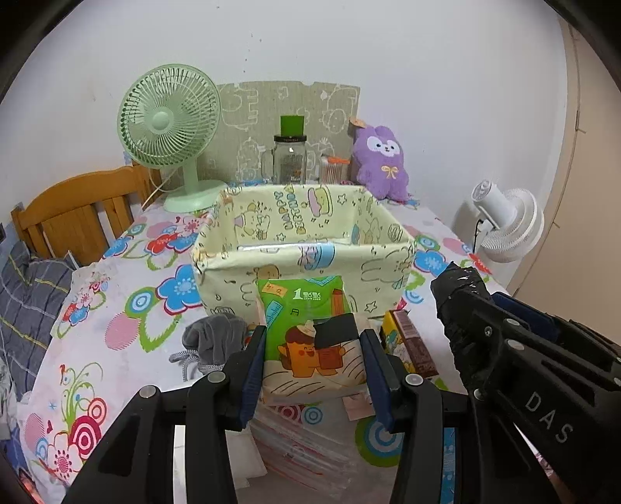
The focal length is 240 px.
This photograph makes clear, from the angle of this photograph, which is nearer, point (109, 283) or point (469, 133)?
point (109, 283)

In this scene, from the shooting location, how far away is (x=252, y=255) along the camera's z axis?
172 mm

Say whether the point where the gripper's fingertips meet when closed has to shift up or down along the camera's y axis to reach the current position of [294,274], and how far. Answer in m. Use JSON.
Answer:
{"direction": "up", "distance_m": 0.032}

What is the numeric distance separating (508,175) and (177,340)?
1.148m

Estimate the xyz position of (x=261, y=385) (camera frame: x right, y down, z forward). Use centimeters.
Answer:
(-2.2, 4.9, 9.3)

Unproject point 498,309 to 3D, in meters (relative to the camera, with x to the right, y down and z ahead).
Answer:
(0.090, 0.018, 0.089)

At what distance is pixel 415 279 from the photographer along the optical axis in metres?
0.311

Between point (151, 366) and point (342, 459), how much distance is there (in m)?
0.197

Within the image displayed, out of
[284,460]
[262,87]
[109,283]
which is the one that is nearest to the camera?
[284,460]

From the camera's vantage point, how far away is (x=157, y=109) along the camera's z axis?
0.273m

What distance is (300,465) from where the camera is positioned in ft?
0.442

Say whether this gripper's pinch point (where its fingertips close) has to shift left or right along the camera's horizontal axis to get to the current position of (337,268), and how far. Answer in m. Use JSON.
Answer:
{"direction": "right", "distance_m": 0.020}

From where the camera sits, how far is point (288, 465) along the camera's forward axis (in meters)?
0.134

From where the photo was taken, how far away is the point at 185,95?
0.919 feet

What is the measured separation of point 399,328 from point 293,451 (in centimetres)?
13.1

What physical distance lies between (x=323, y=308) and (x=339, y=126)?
591mm

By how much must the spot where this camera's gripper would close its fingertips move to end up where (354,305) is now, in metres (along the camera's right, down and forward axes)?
(0.040, -0.001, 0.100)

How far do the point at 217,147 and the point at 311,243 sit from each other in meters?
0.434

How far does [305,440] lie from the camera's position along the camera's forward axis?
152 millimetres

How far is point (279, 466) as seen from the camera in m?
0.133

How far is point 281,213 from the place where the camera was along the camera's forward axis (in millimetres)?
307

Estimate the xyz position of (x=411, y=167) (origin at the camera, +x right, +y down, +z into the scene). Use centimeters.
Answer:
(30.6, -32.0, 64.5)

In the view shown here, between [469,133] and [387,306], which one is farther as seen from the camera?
[469,133]

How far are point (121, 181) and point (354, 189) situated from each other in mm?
659

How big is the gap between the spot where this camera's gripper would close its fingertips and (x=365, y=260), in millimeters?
88

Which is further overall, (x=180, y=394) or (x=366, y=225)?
(x=366, y=225)

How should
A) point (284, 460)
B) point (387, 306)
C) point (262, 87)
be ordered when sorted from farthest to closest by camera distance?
point (262, 87), point (387, 306), point (284, 460)
